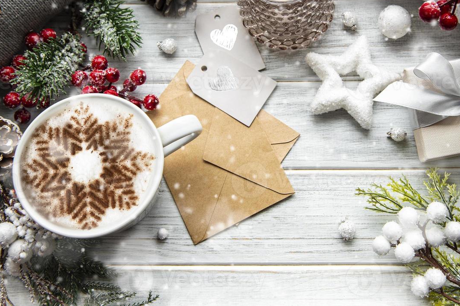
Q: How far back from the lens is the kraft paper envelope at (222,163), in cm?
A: The kraft paper envelope at (222,163) sits about 44.0 centimetres away.
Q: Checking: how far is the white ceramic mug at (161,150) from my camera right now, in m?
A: Estimated at 0.382 metres.
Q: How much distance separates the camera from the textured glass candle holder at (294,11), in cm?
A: That's 41.9 centimetres.
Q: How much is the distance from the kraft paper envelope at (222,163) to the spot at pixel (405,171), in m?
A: Approximately 0.139 metres.
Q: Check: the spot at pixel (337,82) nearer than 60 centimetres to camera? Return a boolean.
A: true
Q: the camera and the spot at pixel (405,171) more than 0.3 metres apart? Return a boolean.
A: true
